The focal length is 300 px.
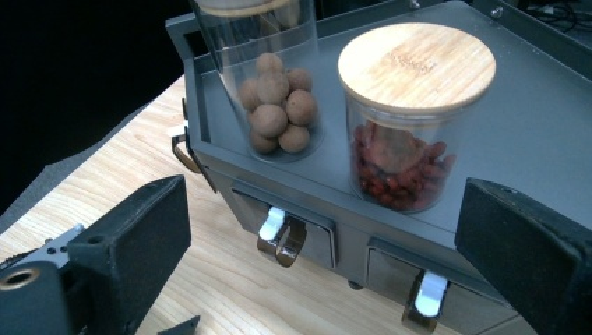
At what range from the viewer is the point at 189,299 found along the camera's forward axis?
11.60 inches

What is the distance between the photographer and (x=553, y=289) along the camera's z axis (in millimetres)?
62

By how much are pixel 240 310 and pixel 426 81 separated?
25.3 cm

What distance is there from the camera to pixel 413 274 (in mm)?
183

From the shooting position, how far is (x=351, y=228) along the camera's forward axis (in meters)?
0.189

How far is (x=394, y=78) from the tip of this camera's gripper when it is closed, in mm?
59

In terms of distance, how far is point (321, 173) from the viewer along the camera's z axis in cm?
21.2

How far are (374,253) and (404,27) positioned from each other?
0.426 ft

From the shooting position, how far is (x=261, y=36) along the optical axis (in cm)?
15.0

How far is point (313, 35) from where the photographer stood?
171mm

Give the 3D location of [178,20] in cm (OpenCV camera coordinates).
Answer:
(-10.7, -13.4, 27.6)

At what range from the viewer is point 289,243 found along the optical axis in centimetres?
25.4

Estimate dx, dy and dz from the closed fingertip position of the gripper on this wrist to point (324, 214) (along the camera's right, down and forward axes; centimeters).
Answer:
(1.0, 2.3, 8.1)

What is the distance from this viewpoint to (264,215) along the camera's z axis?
23.7 cm

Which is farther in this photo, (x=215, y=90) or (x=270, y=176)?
(x=215, y=90)

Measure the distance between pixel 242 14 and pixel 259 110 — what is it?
62mm

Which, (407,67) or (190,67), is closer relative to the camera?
(407,67)

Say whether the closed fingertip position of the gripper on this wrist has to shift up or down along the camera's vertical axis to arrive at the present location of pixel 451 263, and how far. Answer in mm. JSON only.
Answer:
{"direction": "down", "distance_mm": 44}

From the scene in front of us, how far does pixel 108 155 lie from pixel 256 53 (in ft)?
1.250

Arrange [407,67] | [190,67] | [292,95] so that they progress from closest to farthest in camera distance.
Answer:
1. [407,67]
2. [292,95]
3. [190,67]

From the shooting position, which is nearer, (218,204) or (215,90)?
(215,90)

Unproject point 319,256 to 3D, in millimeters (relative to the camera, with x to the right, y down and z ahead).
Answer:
(19, 73, 248)

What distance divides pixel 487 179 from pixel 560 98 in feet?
0.329

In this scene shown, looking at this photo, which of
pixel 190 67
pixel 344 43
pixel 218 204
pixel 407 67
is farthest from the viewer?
pixel 218 204

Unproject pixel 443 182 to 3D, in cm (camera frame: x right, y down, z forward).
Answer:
(8.3, 0.8, 17.0)

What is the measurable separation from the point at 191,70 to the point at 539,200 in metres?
0.284

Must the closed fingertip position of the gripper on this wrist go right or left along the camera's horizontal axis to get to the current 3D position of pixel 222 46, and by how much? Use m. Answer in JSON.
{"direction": "left", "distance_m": 0.046}
